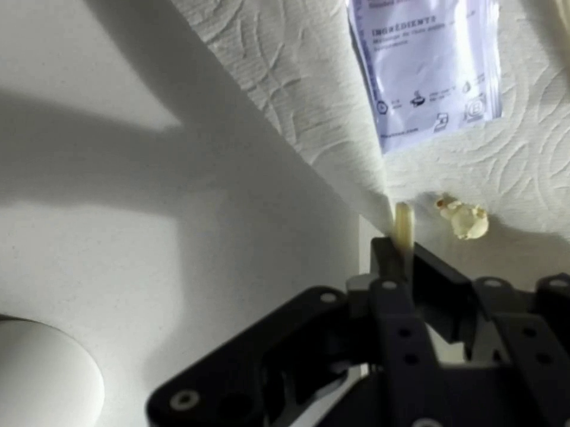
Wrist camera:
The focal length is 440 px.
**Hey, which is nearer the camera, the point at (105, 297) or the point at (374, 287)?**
The point at (374, 287).

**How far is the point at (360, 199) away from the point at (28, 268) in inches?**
About 5.9 in.

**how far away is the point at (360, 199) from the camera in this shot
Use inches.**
About 7.2 in.

